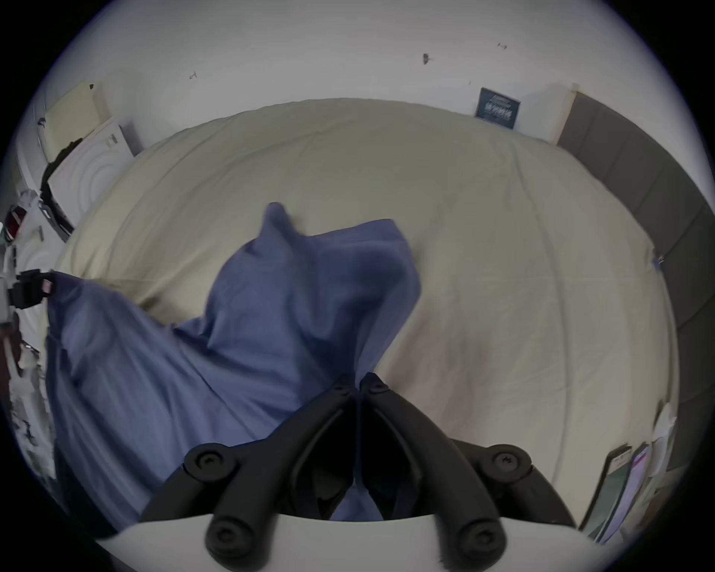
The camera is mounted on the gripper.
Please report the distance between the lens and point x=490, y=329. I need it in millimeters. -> About 121 millimeters.
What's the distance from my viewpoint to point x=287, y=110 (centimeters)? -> About 43.9 centimeters.
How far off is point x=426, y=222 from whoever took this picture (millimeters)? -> About 167 millimeters.
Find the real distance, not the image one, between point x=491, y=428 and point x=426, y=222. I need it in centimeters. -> About 16.0 centimeters.
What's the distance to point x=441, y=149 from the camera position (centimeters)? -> About 25.5 centimeters.
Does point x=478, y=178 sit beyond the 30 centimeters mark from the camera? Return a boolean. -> False
